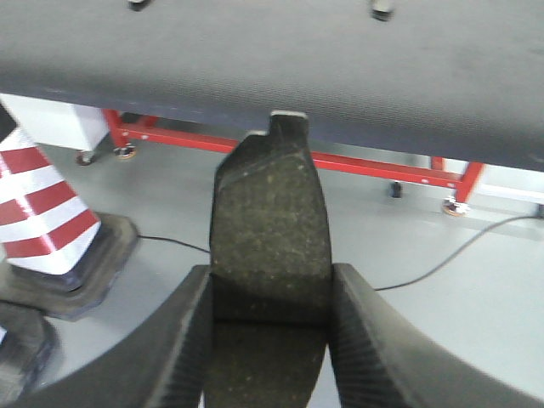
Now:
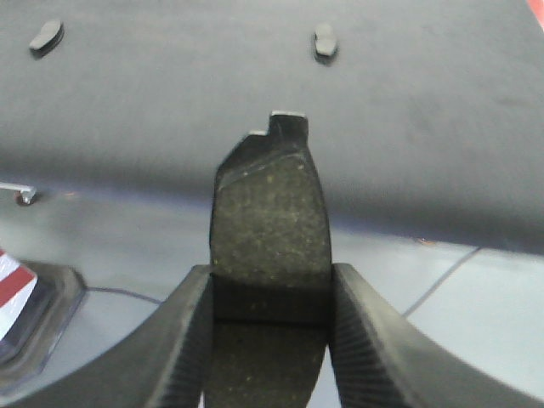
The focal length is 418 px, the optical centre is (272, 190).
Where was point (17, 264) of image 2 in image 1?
[85, 207]
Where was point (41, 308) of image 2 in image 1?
[102, 249]
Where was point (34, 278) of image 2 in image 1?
[98, 222]
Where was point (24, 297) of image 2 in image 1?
[89, 236]
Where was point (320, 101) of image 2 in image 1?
[376, 47]
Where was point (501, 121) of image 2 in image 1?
[532, 67]
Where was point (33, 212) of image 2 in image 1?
[91, 171]
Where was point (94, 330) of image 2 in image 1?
[148, 271]
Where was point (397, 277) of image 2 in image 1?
[425, 243]
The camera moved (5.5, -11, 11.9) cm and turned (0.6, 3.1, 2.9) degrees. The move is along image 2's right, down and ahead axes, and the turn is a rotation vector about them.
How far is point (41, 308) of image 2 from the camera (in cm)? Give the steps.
In image 1: (102, 249)
Lens distortion: small
Corrected for the turn = (102, 249) rotated by (-0.6, -3.1, -2.9) degrees = (78, 264)
Parallax in y = 264 - 308 = -44 px
Pixels from centre = 264 - 190 = 74 px
Depth = (focal length · move down - pixels from centre · move ahead) / parallax = (418 · (-11) - 74 · 11.9) / (-44) = (-4598 - 880.6) / (-44) = -5478.6 / (-44) = 124.5 cm
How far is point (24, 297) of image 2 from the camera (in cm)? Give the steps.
In image 1: (89, 236)
Lens distortion: small
Corrected for the turn = (89, 236) rotated by (-0.6, -3.1, -2.9) degrees = (64, 252)
Parallax in y = 252 - 297 = -45 px
Pixels from centre = 252 - 190 = 62 px
Depth = (focal length · move down - pixels from centre · move ahead) / parallax = (418 · (-11) - 62 · 11.9) / (-45) = (-4598 - 737.8) / (-45) = -5335.8 / (-45) = 118.6 cm
